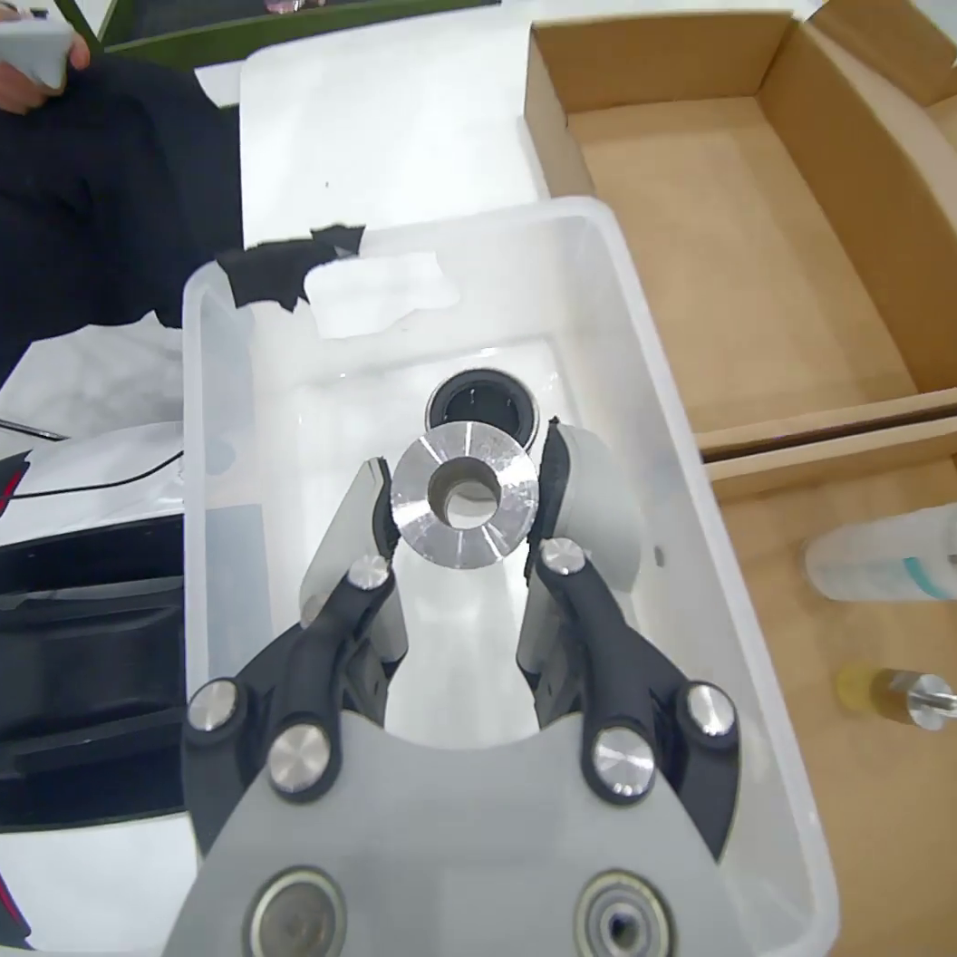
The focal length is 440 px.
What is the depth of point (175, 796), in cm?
44.0
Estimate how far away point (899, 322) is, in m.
0.27
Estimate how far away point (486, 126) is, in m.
0.35
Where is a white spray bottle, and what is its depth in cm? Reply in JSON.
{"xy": [932, 561], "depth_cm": 15.8}
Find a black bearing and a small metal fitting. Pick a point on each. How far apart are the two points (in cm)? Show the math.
Black bearing: pixel (481, 406), depth: about 21.3 cm
Small metal fitting: pixel (899, 696), depth: about 18.0 cm
Difference in the image plane: about 23.4 cm
Depth difference = 21.3 - 18.0 = 3.3 cm
Distance = sqrt(difference in the image plane^2 + depth difference^2) = sqrt(23.4^2 + 3.3^2) = 23.6 cm
